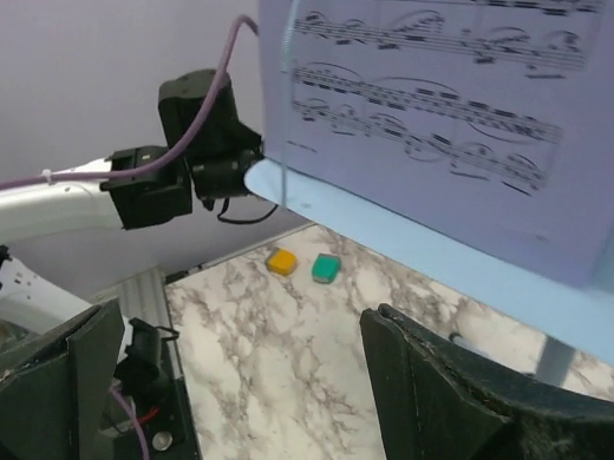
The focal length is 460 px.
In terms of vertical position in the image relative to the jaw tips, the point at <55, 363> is further down.
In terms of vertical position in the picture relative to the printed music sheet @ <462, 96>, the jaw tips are further down.
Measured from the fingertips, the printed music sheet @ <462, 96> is 137 millimetres away.
